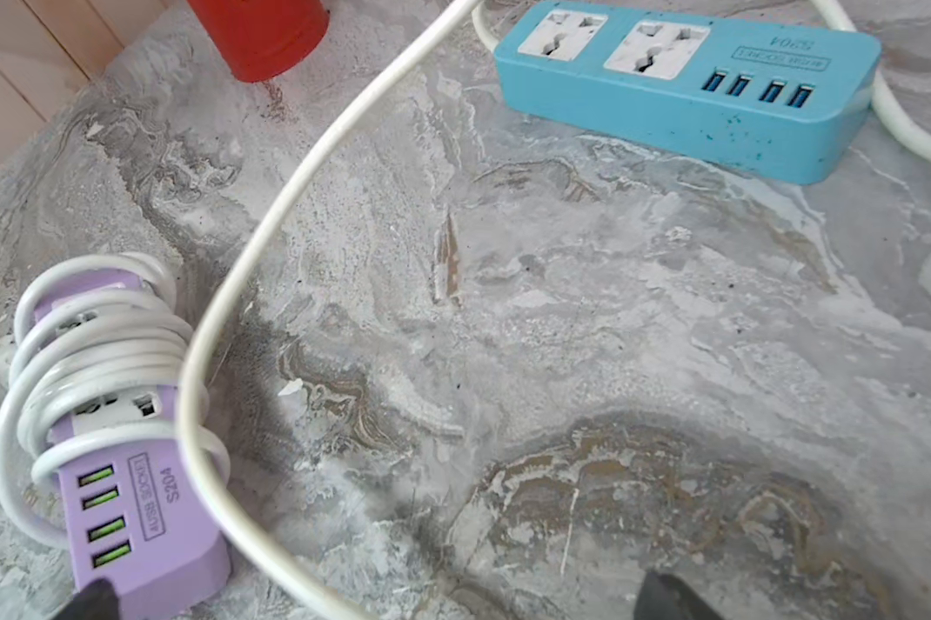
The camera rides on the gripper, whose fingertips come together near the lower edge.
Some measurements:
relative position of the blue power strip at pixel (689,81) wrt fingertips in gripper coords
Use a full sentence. My fingers reach the blue power strip at pixel (689,81) once I move 127 mm right, 48 mm up and 197 mm forward.
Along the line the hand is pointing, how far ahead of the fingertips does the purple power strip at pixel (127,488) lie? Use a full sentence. Along the tool axis, the purple power strip at pixel (127,488) sits beyond the tool tip by 101 mm.
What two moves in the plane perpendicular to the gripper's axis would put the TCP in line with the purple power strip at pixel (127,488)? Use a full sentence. To line the gripper up with the purple power strip at pixel (127,488) in its own frame, it should move 99 mm left and 76 mm down.
